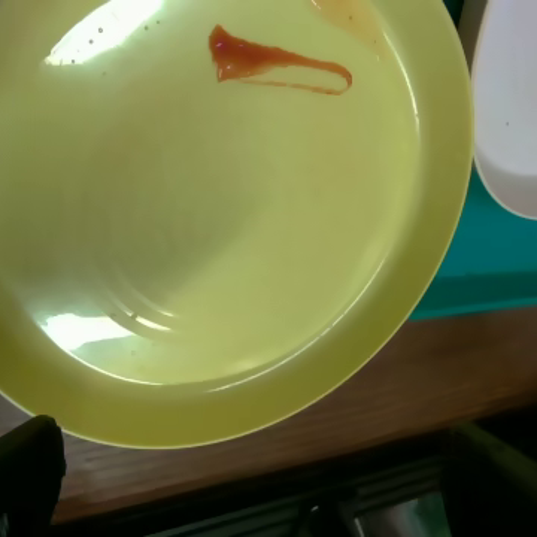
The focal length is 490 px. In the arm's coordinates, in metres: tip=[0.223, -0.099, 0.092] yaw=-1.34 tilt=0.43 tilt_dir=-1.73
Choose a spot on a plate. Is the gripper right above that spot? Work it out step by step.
Plate: at (199, 154)
Going straight down, the gripper lands at: (144, 220)
Error right in the picture ~ 0.021 m
Error up in the picture ~ 0.020 m
Picture right, in the arm's axes = (cos(yaw), sin(yaw)) = (cos(-1.34), sin(-1.34)) = (0.229, -0.973)
Picture up, in the arm's axes = (-sin(yaw), cos(yaw)) = (0.973, 0.229)
Move = error right * picture right + error up * picture up = 0.021 * (0.229, -0.973) + 0.020 * (0.973, 0.229) = (0.024, -0.016) m
New position = tip + move = (0.223, -0.099) + (0.024, -0.016) = (0.247, -0.115) m
Distance to move = sqrt(0.024**2 + (-0.016)**2) = 0.029 m
Lined up (within 0.02 m)? 0.029 >= 0.02, so no
